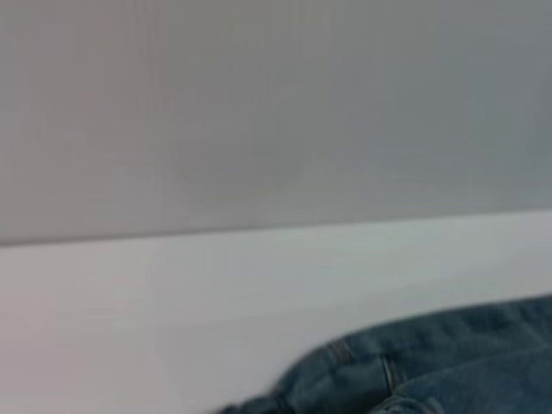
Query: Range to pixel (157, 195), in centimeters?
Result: 38.5 centimeters.
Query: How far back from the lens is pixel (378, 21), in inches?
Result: 11.9 inches.
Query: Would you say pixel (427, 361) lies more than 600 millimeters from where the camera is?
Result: No.
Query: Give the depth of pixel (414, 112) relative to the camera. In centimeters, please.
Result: 35.8 centimeters.
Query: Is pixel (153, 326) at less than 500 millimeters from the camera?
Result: Yes.
